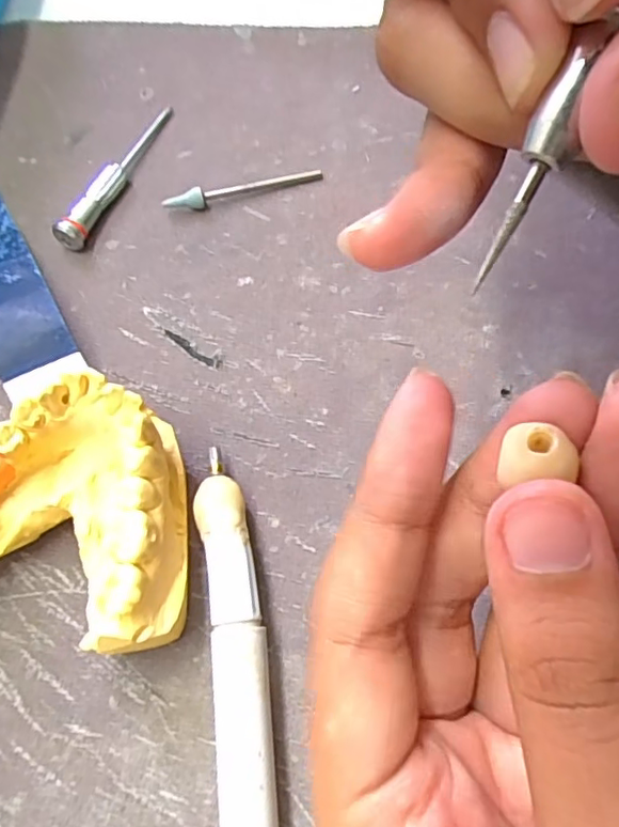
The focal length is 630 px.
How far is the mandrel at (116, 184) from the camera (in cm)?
19.3
